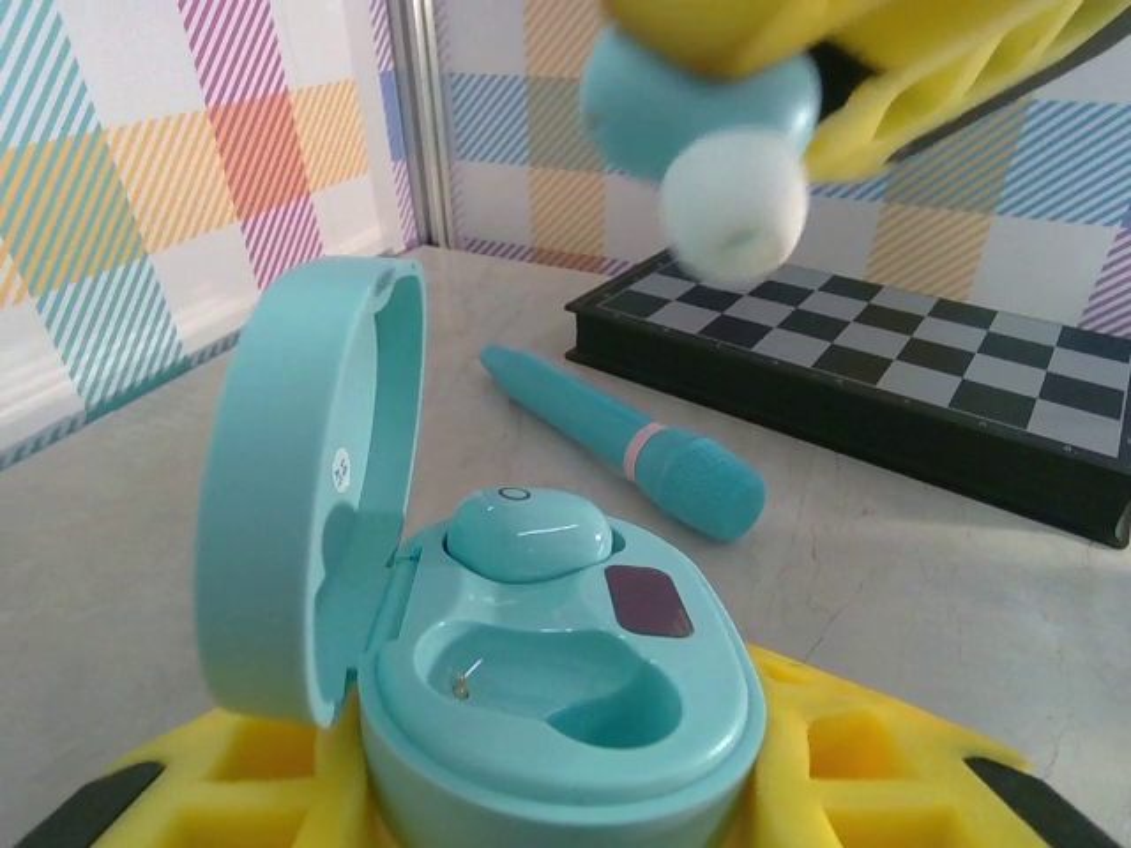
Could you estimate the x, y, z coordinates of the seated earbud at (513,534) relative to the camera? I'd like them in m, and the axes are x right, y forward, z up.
(-0.005, 0.082, -0.013)
